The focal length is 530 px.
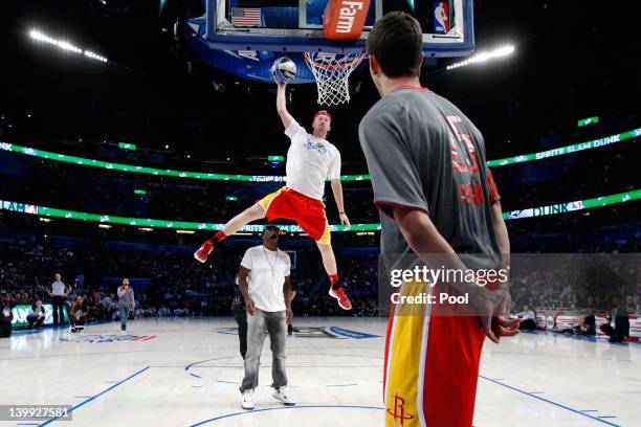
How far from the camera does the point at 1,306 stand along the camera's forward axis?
53.1ft

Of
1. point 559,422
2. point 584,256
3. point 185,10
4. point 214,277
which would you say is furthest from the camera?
point 214,277

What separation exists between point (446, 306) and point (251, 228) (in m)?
36.1

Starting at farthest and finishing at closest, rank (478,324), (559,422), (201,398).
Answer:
(201,398)
(559,422)
(478,324)

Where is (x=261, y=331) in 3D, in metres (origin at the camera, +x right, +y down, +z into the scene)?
(-0.73, 1.45, 6.54)

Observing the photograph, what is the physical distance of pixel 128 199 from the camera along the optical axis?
126ft

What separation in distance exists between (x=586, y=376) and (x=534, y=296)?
61.1 feet

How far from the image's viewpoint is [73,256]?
34.6m

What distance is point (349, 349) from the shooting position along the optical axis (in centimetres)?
1297

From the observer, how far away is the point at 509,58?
1277 inches

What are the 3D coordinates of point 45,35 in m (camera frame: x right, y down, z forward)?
(-15.32, -9.95, 29.55)

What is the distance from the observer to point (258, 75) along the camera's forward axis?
12547 mm

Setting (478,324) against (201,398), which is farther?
(201,398)

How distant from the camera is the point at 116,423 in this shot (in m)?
5.39

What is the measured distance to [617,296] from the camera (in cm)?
1466

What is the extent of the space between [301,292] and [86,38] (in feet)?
66.1

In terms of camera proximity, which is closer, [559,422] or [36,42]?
[559,422]

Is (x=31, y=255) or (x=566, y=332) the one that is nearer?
(x=566, y=332)

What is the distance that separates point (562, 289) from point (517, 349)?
1281 cm

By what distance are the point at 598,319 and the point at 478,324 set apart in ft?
53.5

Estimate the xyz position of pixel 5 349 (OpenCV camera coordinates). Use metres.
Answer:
(-7.30, 3.15, 12.30)

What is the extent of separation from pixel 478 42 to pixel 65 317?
2373 centimetres

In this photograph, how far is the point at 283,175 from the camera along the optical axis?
130ft
